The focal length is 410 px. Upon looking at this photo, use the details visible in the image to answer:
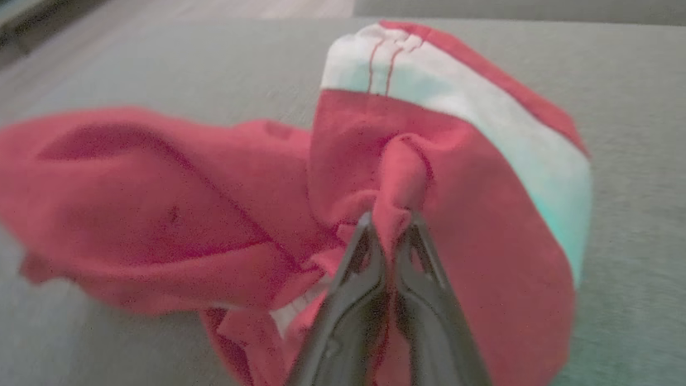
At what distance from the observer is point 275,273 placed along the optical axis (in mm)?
158

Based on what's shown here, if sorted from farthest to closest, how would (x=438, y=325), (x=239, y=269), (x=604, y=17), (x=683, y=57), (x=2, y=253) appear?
(x=604, y=17) → (x=2, y=253) → (x=683, y=57) → (x=239, y=269) → (x=438, y=325)

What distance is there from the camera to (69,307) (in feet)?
0.770

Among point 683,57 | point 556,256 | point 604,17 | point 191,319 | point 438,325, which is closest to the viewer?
point 438,325

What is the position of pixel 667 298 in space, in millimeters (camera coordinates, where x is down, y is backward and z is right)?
(39, -136, 119)

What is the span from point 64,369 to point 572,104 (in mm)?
298

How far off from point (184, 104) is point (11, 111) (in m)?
1.485

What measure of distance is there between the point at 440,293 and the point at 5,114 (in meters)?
1.809

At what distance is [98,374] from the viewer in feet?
0.662

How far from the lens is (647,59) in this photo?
23.0cm

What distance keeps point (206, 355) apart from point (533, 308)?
14.3 centimetres

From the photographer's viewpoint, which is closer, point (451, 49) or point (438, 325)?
point (438, 325)

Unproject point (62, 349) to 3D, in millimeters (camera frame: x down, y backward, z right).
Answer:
(80, -219, -142)

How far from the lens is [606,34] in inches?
10.39

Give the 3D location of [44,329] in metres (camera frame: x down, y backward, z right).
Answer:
(0.074, -0.232, -0.160)

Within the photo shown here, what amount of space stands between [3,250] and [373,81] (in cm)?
30.1

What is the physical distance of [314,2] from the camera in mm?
1380

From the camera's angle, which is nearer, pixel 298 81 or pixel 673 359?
pixel 673 359

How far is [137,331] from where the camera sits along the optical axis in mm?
208

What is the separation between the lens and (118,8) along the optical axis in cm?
189.5

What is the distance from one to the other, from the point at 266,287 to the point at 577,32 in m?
0.274

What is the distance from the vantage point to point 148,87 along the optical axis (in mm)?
391

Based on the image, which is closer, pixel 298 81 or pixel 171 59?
pixel 298 81
